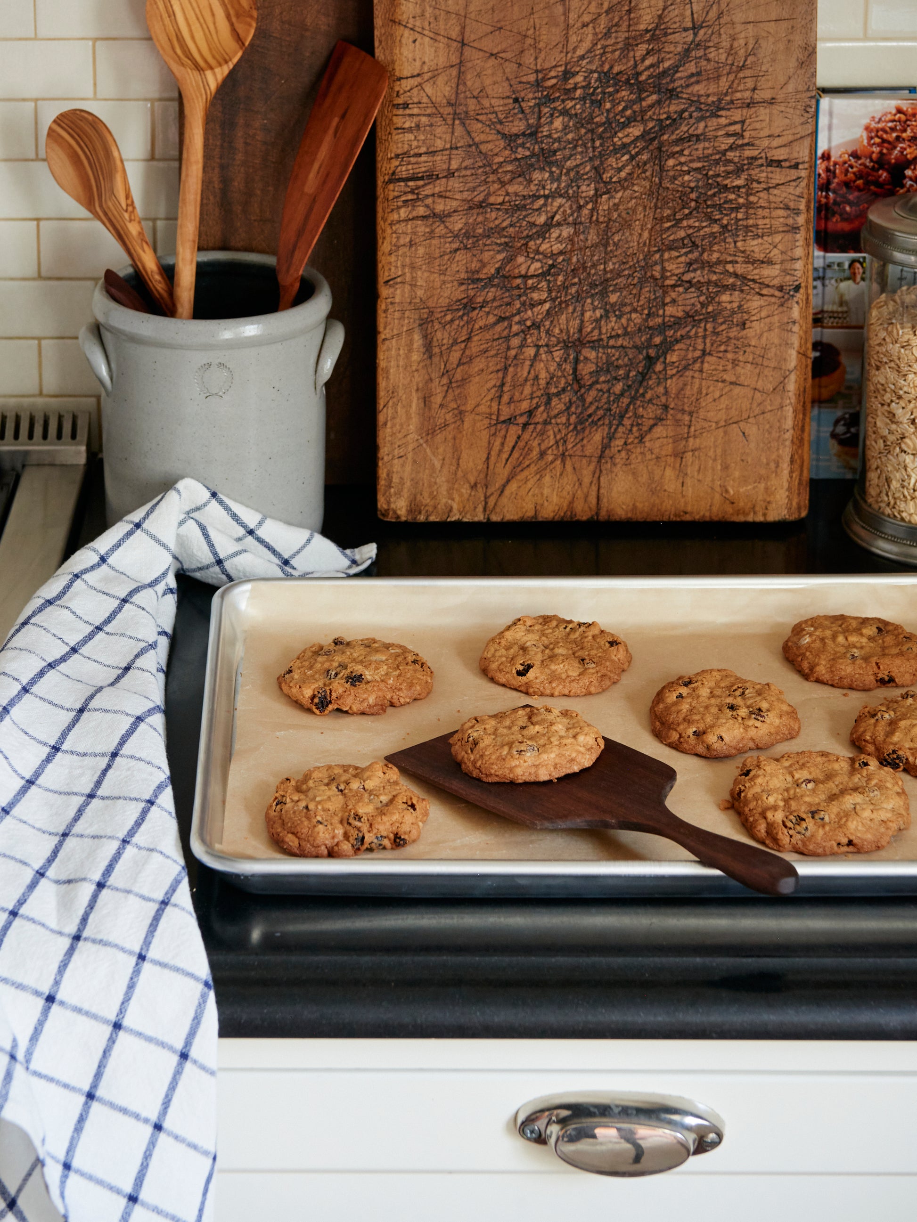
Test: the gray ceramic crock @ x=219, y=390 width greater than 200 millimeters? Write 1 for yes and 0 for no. 0
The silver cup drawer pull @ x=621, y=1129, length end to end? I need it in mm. 99 millimeters
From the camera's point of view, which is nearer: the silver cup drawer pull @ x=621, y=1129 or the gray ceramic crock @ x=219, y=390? the silver cup drawer pull
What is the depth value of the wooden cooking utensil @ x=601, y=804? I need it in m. 0.933 meters
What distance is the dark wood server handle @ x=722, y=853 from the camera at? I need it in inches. 34.5 inches
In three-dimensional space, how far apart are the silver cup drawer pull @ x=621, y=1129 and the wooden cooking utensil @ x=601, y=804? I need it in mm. 159 millimeters
